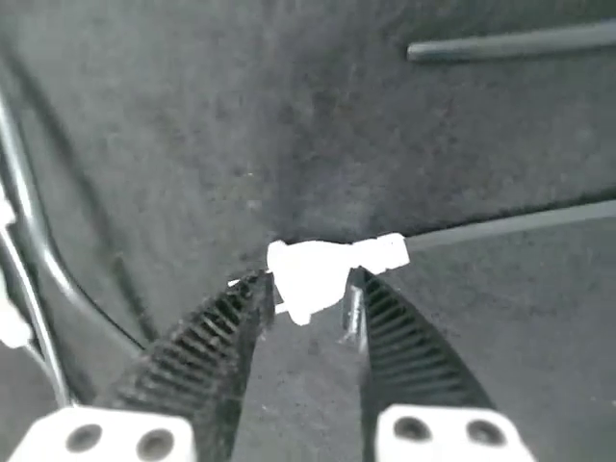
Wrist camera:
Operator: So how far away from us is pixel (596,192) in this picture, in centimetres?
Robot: Estimated at 12.0 centimetres.
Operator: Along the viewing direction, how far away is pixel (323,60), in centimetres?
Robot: Around 11.0 centimetres.
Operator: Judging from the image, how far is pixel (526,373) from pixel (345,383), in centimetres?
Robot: I get 6.1 centimetres.
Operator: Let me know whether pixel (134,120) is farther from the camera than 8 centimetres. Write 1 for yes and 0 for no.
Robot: 1
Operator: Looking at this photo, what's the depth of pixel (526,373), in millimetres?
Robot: Pixel (526,373) sits about 148 millimetres away.
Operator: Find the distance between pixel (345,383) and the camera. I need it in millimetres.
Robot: That's 157 millimetres.
